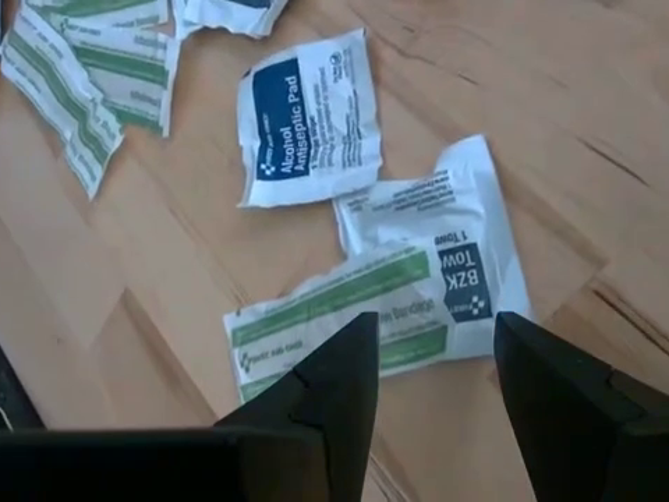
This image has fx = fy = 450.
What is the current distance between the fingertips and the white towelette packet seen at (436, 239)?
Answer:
1.0in
